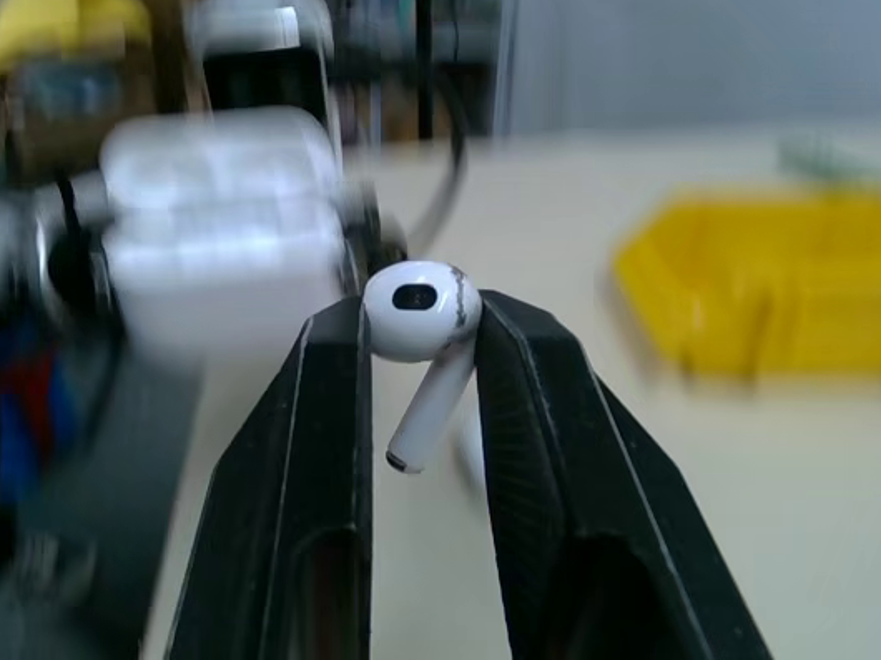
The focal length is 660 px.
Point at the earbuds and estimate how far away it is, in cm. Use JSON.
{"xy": [418, 320], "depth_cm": 9.4}
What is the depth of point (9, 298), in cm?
29.4
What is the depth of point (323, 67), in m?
0.201
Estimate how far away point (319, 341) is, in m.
0.078
